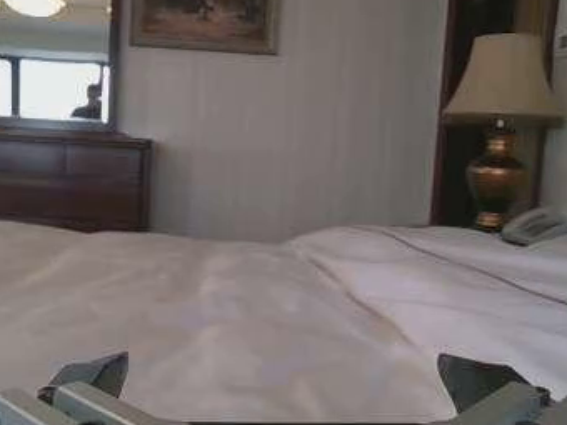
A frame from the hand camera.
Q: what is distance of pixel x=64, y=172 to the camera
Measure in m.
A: 3.07 m
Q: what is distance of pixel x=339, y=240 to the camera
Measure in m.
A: 1.35 m
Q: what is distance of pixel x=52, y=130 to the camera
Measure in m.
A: 3.18 m
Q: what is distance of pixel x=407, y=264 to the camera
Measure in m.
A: 0.97 m
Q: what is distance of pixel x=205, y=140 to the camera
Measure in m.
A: 3.64 m
